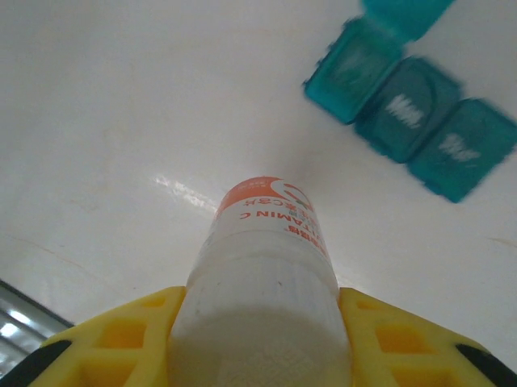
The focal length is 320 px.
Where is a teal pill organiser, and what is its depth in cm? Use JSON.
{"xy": [367, 52], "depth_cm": 13.0}
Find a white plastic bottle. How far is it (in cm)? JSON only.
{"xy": [259, 322], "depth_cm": 6.0}
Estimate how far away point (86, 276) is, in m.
0.233
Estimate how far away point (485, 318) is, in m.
0.172
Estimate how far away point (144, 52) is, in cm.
17.5
